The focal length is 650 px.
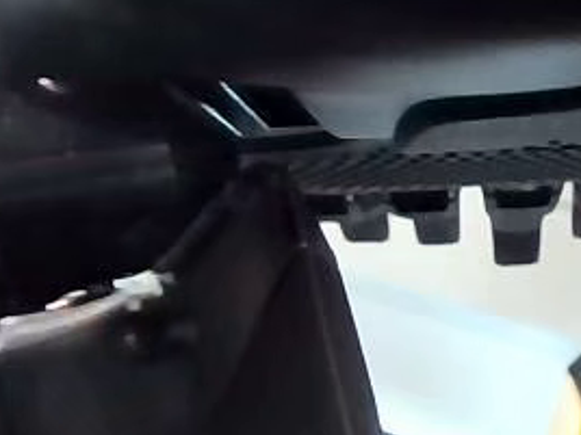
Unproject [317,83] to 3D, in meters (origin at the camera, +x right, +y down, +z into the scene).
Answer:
(0.003, -0.013, 0.065)

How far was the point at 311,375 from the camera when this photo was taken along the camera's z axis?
7.7cm

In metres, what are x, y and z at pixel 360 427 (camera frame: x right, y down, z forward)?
(0.009, 0.027, 0.082)

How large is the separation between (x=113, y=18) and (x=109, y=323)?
0.027 m

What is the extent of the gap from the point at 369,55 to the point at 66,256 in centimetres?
4.1

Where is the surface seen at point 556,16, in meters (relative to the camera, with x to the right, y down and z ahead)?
(0.023, -0.018, 0.056)

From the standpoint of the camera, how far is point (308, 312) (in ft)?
0.262

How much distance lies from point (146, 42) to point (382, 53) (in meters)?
0.022

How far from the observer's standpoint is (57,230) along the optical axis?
0.253 ft

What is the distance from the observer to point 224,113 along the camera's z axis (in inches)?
3.18

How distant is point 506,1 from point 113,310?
4.3cm

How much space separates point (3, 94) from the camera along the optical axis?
76 millimetres

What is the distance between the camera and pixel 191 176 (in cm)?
7.6

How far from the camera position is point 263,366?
0.241 ft

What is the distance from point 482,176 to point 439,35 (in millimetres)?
41

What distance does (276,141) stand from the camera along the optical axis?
8.6cm

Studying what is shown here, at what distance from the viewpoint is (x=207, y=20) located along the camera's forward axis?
0.063 metres
